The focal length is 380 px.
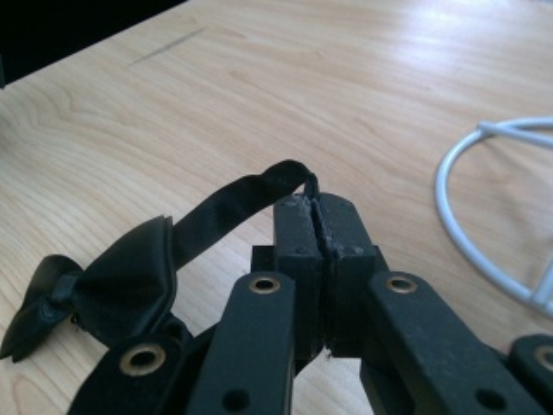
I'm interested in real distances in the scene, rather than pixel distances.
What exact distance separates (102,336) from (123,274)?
0.027 m

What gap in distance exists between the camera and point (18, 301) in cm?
17.7

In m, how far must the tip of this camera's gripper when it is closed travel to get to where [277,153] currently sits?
0.126

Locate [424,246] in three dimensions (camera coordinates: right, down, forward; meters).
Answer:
(0.069, 0.018, 0.175)

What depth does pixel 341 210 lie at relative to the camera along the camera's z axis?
0.097m

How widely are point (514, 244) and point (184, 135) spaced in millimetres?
201

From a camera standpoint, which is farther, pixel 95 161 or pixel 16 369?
pixel 95 161

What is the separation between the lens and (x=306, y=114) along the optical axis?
10.04 inches

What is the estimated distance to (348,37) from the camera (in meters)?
0.325

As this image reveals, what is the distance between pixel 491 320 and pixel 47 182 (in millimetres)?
252

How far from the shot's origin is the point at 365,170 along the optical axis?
8.38 inches

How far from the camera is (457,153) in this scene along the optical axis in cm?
20.9

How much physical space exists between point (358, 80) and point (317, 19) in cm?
11.7

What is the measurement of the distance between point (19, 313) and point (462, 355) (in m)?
0.174

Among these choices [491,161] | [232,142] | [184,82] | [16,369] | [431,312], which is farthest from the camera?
[184,82]

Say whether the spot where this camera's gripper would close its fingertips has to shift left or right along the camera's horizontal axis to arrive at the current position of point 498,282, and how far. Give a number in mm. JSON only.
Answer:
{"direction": "right", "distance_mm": 83}

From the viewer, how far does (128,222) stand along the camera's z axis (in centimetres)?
20.5

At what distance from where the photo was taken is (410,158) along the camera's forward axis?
21.6 centimetres

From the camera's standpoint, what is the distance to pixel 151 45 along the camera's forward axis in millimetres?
355

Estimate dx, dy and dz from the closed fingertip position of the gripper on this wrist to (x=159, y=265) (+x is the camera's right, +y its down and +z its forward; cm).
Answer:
(-4.4, 1.1, -0.1)

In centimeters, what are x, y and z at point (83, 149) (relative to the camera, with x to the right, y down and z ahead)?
(-13.0, -3.9, 25.5)

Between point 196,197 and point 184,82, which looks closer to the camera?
point 196,197

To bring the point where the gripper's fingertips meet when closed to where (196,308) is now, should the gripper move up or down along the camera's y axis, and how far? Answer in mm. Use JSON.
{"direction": "down", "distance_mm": 38}

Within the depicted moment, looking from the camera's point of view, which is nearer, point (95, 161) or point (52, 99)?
point (95, 161)

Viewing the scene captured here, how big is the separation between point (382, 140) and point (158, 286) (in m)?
0.168

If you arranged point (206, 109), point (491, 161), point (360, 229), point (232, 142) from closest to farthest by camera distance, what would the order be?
1. point (360, 229)
2. point (491, 161)
3. point (232, 142)
4. point (206, 109)

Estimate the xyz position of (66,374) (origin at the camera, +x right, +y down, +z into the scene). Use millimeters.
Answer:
(-84, 67, 151)
